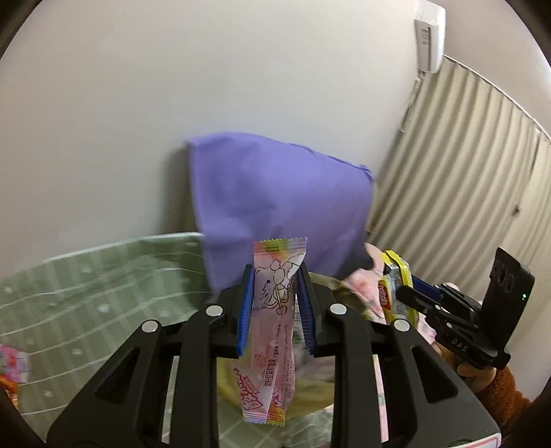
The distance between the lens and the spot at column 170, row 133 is 0.266 m.
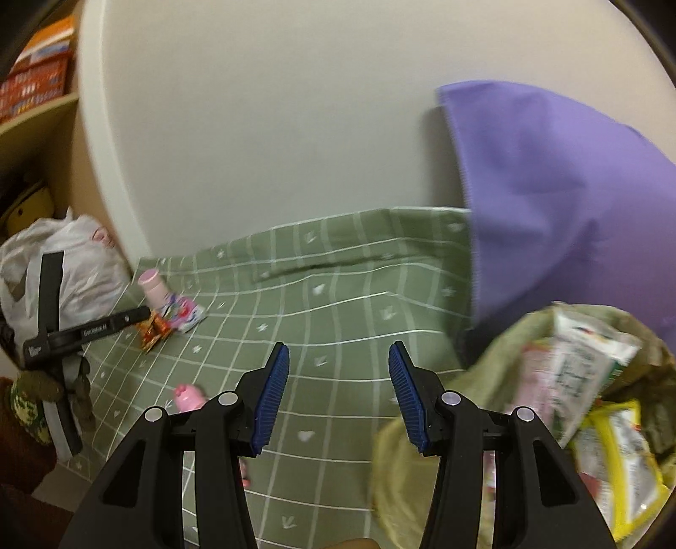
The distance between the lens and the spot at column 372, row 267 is 0.341 m.
